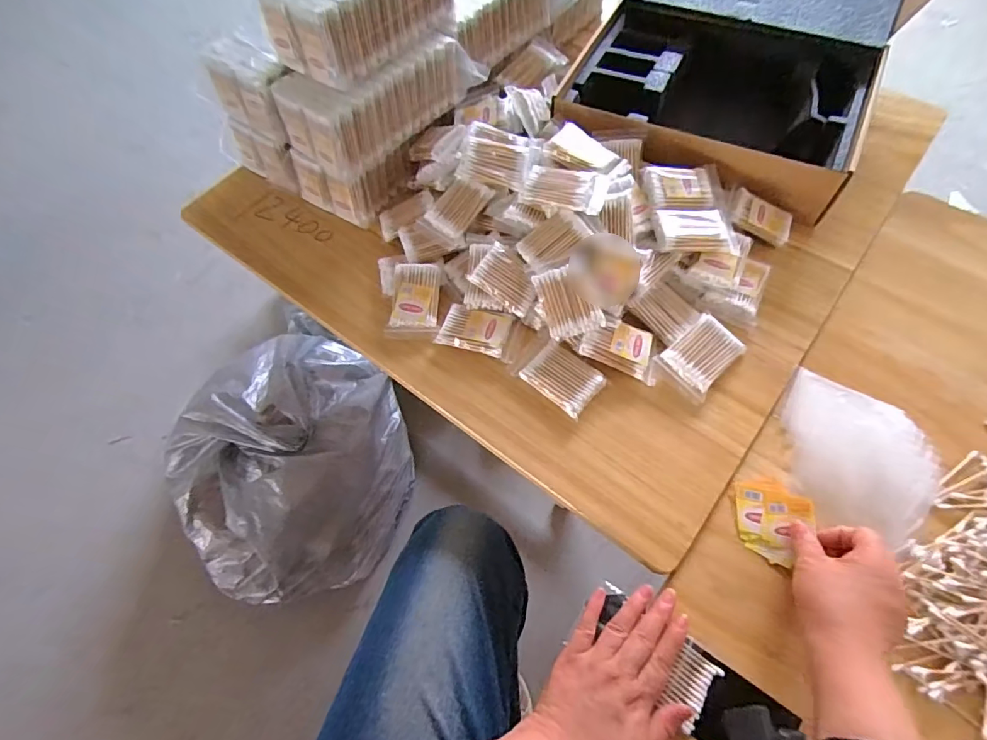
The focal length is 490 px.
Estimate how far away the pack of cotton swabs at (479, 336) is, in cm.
56.2
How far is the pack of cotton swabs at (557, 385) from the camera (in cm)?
53.0
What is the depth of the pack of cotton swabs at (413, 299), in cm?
57.5
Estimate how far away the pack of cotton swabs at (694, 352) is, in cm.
52.9
